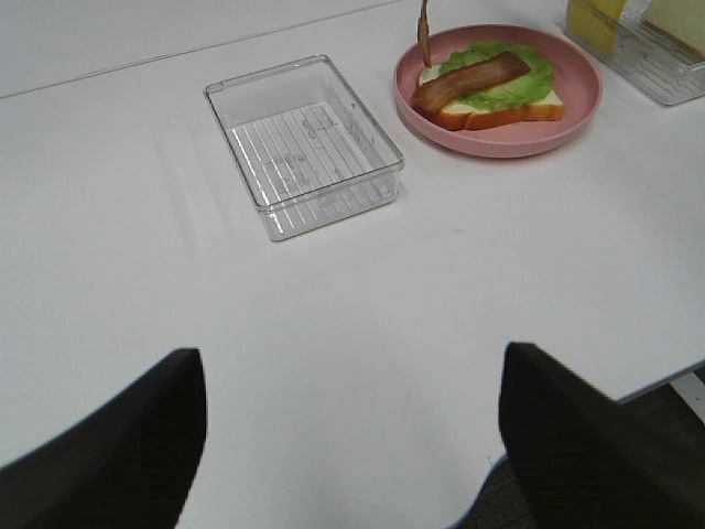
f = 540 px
closer to viewer point (251, 374) vs point (60, 56):
Point (251, 374)
Euclidean distance point (192, 396) to point (60, 56):
70.6 cm
point (613, 165) depth:
51.7 cm
farther from viewpoint point (364, 57) vs point (337, 207):
Point (364, 57)
point (192, 396) distance from viewpoint:
11.0 cm
Euclidean point (364, 57)–point (251, 374):
41.9 cm
point (604, 81) distance from lens:
60.5 cm
spatial distance point (337, 207) to point (613, 165):
26.6 cm
